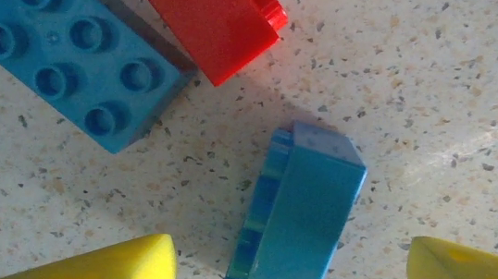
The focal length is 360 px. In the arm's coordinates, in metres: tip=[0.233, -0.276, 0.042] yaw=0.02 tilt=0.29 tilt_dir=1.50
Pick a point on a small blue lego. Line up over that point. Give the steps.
Small blue lego: at (295, 244)
Where the gripper would land: (290, 254)
Error right in the image ≈ 0.001 m
Error up in the image ≈ 0.004 m
Image right, in the arm's axes = (cos(yaw), sin(yaw)) = (cos(0.02), sin(0.02)) = (1.000, 0.020)
Image up, in the arm's axes = (-sin(yaw), cos(yaw)) = (-0.020, 1.000)
Move = error right · image right + error up · image up = 0.001 · (1.000, 0.020) + 0.004 · (-0.020, 1.000) = (0.001, 0.004) m
New position = tip + move = (0.233, -0.276) + (0.001, 0.004) = (0.234, -0.272) m
Length of the move = √(0.001² + 0.004²) = 0.004 m
Lined up already (within 0.02 m)? 0.004 < 0.02, so yes
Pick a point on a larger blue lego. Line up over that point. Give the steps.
Larger blue lego: at (69, 48)
Where the gripper would land: (290, 254)
Error right in the image ≈ -0.058 m
Error up in the image ≈ 0.053 m
Image right, in the arm's axes = (cos(yaw), sin(yaw)) = (cos(0.02), sin(0.02)) = (1.000, 0.020)
Image up, in the arm's axes = (-sin(yaw), cos(yaw)) = (-0.020, 1.000)
Move = error right · image right + error up · image up = -0.058 · (1.000, 0.020) + 0.053 · (-0.020, 1.000) = (-0.059, 0.052) m
New position = tip + move = (0.233, -0.276) + (-0.059, 0.052) = (0.174, -0.224) m
Length of the move = √((-0.059)² + 0.052²) = 0.079 m
Lined up already (within 0.02 m)? 0.079 ≥ 0.02, so no
